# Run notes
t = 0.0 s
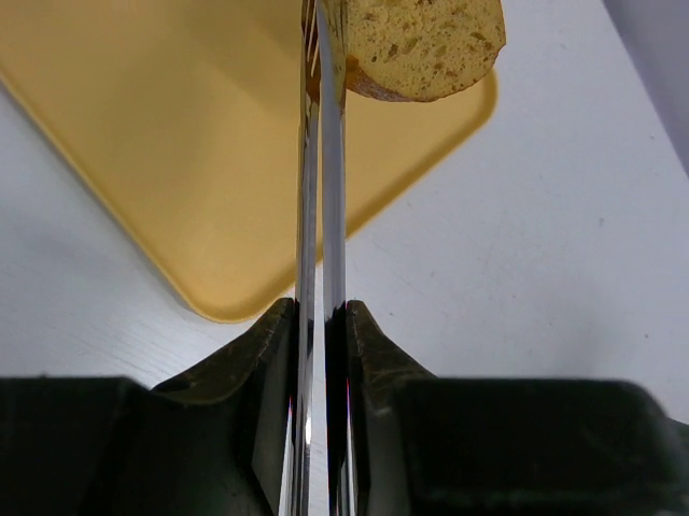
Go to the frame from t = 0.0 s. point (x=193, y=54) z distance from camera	24.7 centimetres
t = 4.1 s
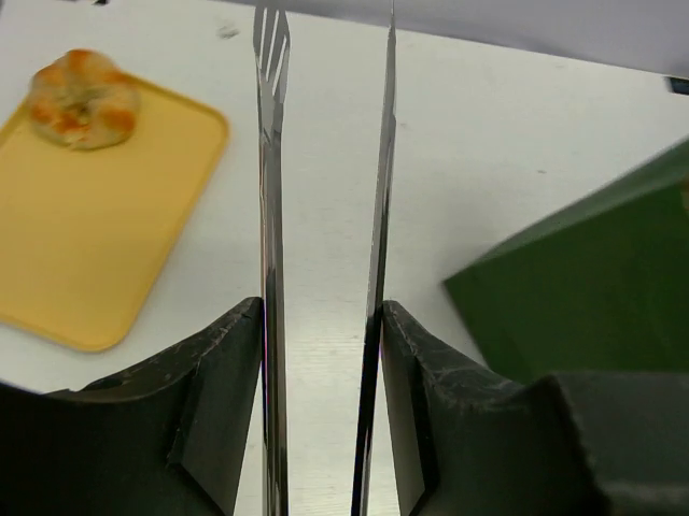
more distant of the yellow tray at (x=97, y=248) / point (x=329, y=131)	Point (x=329, y=131)
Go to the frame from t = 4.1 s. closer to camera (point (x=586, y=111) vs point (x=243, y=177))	Point (x=243, y=177)
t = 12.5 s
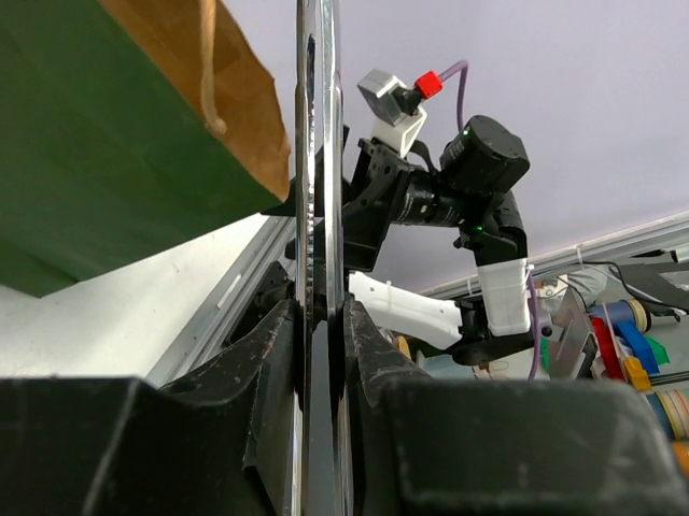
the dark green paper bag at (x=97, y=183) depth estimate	26.0 centimetres
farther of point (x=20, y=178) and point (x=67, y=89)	Point (x=20, y=178)
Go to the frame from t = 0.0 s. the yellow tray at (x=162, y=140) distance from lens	24.4 centimetres
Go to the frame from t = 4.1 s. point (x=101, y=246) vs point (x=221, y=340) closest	Point (x=221, y=340)
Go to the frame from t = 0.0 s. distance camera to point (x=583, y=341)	49.3 centimetres
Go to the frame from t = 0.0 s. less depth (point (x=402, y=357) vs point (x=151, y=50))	Point (x=402, y=357)
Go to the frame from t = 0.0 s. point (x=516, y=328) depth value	42.7 centimetres
